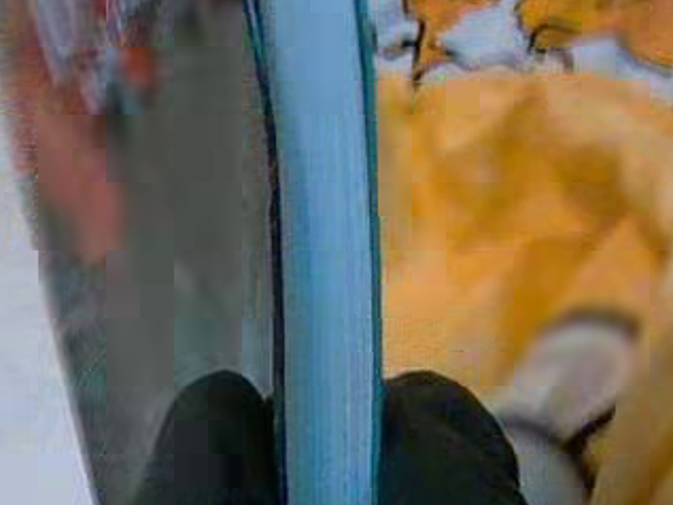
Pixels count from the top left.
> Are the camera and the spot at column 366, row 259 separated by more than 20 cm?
No.
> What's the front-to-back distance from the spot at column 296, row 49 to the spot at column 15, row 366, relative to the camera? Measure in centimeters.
The spot at column 15, row 366 is farther by 39.2 cm.
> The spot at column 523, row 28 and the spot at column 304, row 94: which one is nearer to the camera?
Going with the spot at column 304, row 94.
